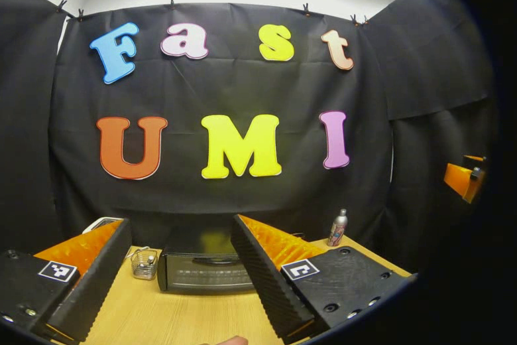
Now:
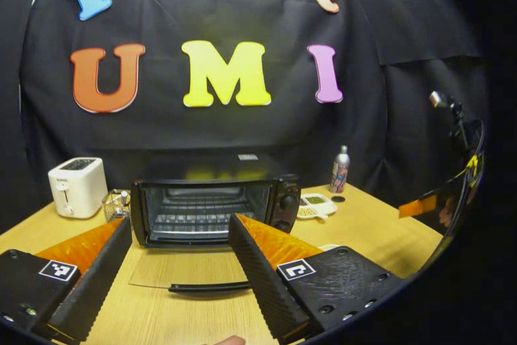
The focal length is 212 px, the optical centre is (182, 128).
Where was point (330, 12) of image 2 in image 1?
[344, 70]
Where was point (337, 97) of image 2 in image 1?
[344, 161]
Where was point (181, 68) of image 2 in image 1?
[200, 142]
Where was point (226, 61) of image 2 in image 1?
[242, 135]
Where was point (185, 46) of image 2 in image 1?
[204, 121]
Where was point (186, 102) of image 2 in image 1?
[204, 175]
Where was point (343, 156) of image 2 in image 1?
[341, 218]
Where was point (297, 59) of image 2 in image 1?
[308, 128]
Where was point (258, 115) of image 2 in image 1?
[268, 184]
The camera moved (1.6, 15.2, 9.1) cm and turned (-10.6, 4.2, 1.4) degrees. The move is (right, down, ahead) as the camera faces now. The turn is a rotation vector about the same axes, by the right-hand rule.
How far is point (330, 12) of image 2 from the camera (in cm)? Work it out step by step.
In image 1: (344, 70)
Lens distortion: too large to triangulate
Estimated depth ~ 66.7 cm
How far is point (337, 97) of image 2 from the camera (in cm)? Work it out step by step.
In image 1: (344, 161)
Lens distortion: too large to triangulate
Estimated depth ~ 70.8 cm
